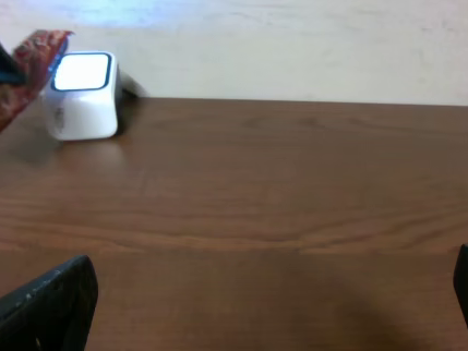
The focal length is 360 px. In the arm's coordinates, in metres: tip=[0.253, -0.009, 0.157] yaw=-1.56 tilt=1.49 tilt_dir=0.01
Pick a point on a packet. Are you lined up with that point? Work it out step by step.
Packet: pixel (8, 92)
Where the gripper would land if lowered straight down: below the picture
Gap right in the picture ~ -0.265 m
Gap up in the picture ~ 0.273 m
Picture right, in the arm's axes = (cos(yaw), sin(yaw)) = (cos(-1.56), sin(-1.56)) = (0.011, -1.000)
Picture up, in the arm's axes = (-sin(yaw), cos(yaw)) = (1.000, 0.011)
Move = gap right * picture right + gap up * picture up = -0.265 * (0.011, -1.000) + 0.273 * (1.000, 0.011) = (0.270, 0.268) m
Goal = tip + move = (0.253, -0.009) + (0.270, 0.268) = (0.523, 0.259) m
Length of the move = sqrt(0.270**2 + 0.268**2) = 0.380 m
Lined up (within 0.02 m)? 0.380 >= 0.02, so no
